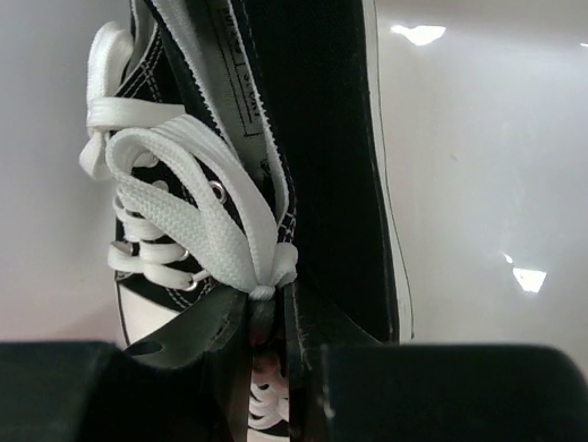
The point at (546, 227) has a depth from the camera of 216 millimetres.
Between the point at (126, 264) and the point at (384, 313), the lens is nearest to the point at (384, 313).
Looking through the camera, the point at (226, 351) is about 74 millimetres away.
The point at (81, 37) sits 217 millimetres from the camera.
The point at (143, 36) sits 181 millimetres from the camera.
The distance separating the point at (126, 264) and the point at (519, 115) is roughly 205 millimetres.
